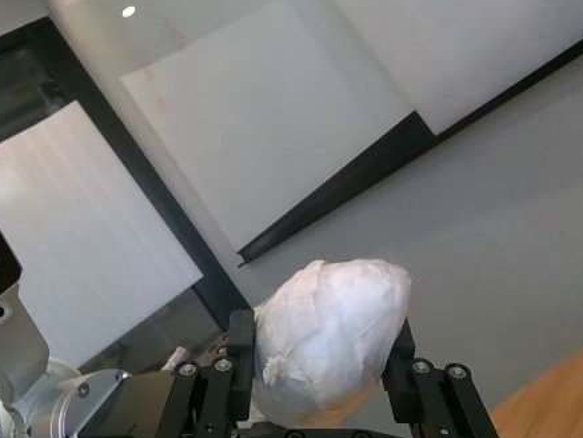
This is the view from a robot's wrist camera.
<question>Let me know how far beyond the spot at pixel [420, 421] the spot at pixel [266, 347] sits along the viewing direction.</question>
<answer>about 2.2 centimetres</answer>
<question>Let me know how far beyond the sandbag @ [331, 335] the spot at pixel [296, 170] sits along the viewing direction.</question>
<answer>about 100.0 centimetres</answer>
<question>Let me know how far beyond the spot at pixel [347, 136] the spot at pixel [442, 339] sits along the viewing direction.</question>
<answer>about 17.8 centimetres</answer>
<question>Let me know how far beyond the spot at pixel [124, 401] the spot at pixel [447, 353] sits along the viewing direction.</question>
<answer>about 79.2 centimetres</answer>
